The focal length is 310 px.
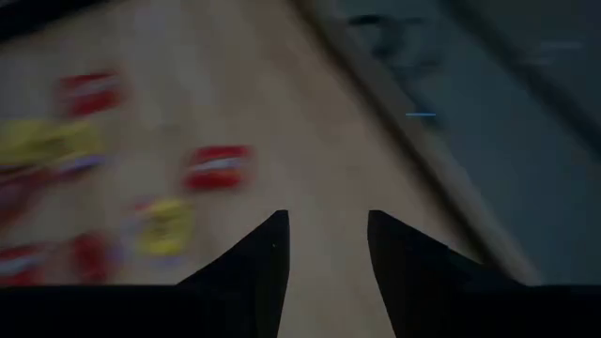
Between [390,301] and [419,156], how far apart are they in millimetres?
308

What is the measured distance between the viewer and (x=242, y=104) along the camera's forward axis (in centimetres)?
43.9

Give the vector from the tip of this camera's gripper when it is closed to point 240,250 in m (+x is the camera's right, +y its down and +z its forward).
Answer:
(-0.025, 0.000, -0.037)

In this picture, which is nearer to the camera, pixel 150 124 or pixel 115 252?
pixel 115 252

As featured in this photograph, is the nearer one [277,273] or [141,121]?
[277,273]

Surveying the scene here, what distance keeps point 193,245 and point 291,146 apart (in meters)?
0.173

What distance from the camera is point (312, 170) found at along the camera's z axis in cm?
39.1

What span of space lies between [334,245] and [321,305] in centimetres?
6.6

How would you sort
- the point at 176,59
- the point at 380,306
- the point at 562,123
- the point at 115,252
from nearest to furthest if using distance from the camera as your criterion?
1. the point at 380,306
2. the point at 115,252
3. the point at 176,59
4. the point at 562,123

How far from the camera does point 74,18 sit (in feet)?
1.794

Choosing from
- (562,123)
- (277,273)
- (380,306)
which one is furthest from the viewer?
(562,123)

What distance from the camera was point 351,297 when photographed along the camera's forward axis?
0.330 metres

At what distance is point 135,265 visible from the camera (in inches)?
14.40

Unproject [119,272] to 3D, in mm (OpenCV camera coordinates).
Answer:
(-221, 123, 364)

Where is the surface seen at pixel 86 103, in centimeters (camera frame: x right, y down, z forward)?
(-33.4, -10.3, 46.7)

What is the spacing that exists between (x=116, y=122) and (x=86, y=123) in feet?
0.158

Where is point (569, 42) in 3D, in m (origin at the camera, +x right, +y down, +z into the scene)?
(1.252, -0.602, 1.425)

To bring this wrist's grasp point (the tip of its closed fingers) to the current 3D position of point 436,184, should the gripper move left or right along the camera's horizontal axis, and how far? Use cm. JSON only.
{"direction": "right", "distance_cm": 14.7}

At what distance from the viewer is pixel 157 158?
419mm

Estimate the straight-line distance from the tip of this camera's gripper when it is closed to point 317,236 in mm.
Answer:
256

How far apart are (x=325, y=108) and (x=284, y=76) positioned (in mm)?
84

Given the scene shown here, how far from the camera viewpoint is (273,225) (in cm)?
9.1

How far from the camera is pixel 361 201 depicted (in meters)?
0.369

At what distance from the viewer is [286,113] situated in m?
0.426

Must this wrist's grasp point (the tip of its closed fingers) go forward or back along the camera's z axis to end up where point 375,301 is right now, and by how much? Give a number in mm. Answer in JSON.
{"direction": "forward", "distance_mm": 217}

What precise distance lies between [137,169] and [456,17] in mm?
1722

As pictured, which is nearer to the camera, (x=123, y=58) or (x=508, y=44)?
(x=123, y=58)
